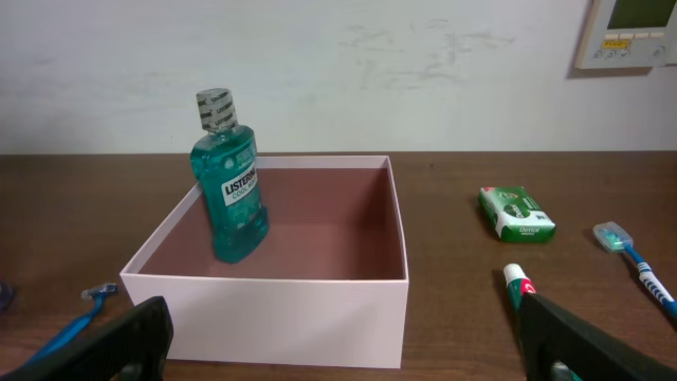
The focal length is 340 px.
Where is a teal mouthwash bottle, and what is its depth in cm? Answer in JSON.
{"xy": [224, 151], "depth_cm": 31.3}
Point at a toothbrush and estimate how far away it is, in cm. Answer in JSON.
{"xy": [611, 236], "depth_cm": 37.0}
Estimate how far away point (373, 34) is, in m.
0.54
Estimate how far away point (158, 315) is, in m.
0.09
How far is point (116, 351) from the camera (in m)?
0.07
